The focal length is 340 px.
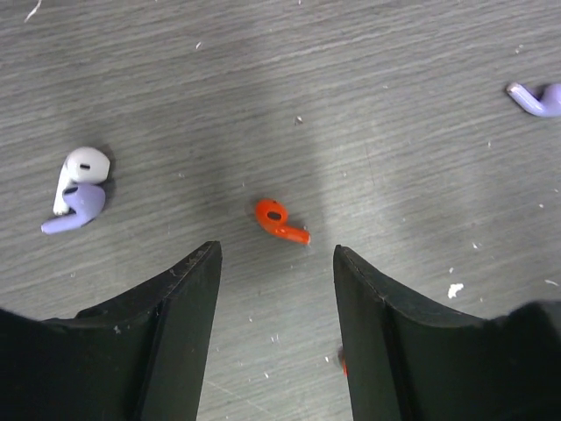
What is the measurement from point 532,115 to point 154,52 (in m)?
0.19

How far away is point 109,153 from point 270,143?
72 millimetres

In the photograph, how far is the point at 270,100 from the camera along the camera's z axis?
157 mm

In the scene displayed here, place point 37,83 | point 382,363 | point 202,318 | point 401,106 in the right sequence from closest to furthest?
point 382,363 → point 202,318 → point 37,83 → point 401,106

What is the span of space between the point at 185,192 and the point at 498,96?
16.4cm

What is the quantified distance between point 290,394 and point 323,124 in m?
0.15

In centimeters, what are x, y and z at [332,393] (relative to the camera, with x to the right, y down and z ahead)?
(3.0, 10.5, 19.7)

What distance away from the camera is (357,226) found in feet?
0.58

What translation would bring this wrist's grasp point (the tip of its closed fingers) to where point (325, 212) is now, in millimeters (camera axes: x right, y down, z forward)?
(25, -16, 23)

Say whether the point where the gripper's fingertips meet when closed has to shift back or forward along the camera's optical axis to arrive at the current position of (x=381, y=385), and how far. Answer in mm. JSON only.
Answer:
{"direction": "back", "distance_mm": 69}

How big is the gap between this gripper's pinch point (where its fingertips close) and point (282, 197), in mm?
30

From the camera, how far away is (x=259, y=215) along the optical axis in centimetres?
15.9

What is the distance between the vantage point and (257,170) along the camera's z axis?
163 mm

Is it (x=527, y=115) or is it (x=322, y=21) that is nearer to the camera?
(x=322, y=21)

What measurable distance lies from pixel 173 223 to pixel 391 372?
119 millimetres

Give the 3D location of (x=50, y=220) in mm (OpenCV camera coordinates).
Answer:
(-101, 4, 149)

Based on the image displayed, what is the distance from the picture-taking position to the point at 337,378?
19.6 cm

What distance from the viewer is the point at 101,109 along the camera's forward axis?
0.480 ft

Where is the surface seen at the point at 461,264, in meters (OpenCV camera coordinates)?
(0.102, 0.030, 0.192)

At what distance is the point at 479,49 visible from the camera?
167 mm

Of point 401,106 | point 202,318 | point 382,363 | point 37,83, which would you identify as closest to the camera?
point 382,363

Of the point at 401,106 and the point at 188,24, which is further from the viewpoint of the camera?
the point at 401,106

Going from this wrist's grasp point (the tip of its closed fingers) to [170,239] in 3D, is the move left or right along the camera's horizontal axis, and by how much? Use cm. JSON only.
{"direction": "left", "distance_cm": 5.0}

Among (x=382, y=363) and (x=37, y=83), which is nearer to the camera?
(x=382, y=363)

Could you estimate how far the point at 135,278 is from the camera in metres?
0.17

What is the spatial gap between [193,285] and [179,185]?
6.8 centimetres

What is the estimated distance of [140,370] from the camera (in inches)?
2.59
